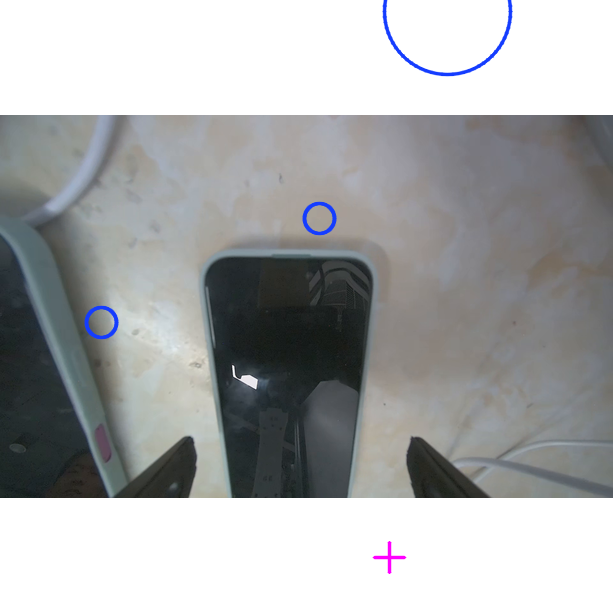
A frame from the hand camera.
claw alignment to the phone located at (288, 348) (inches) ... 0.3 to the left, 1.1 up
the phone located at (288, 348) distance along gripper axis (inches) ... 1.0
